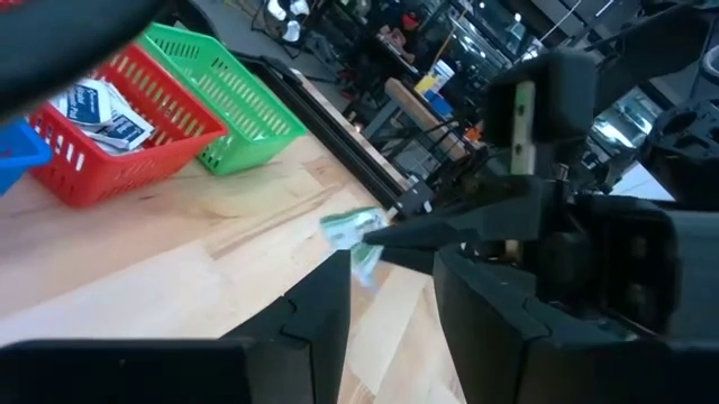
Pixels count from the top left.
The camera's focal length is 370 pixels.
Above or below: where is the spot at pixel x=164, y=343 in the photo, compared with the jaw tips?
below

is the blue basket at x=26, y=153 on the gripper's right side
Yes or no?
no

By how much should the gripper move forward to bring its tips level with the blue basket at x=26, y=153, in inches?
2.5 in

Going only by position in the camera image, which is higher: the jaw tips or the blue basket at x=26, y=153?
the blue basket at x=26, y=153

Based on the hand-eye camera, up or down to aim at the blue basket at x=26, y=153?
up

